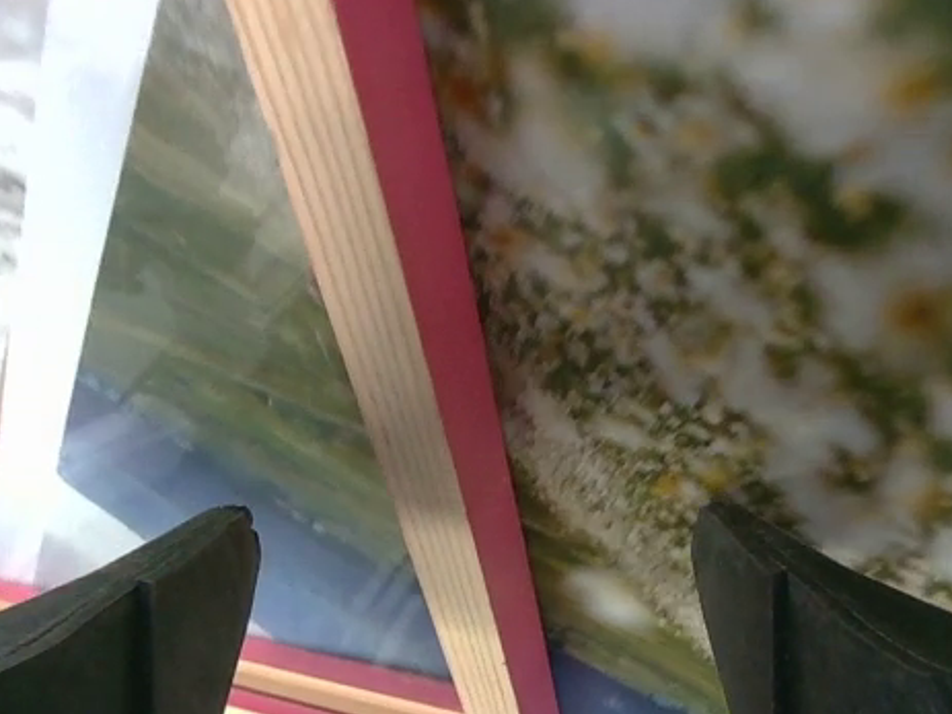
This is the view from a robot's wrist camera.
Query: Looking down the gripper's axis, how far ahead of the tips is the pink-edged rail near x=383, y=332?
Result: 0.7 cm
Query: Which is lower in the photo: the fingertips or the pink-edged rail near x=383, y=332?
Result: the fingertips
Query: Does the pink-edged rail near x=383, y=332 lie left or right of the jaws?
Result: left
